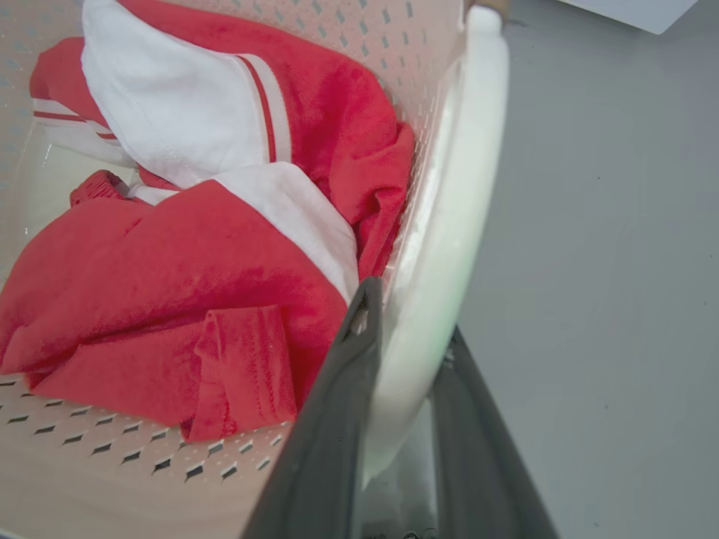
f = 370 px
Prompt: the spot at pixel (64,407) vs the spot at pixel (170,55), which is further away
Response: the spot at pixel (170,55)

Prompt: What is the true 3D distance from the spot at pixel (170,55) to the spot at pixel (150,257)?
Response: 0.112 m

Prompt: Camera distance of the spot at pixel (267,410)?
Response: 0.152 m

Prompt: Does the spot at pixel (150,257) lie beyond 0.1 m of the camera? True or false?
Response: true

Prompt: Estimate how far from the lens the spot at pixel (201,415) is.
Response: 0.155 m

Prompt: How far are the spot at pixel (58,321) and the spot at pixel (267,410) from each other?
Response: 0.093 m

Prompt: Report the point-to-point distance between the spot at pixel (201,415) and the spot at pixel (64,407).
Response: 0.066 m

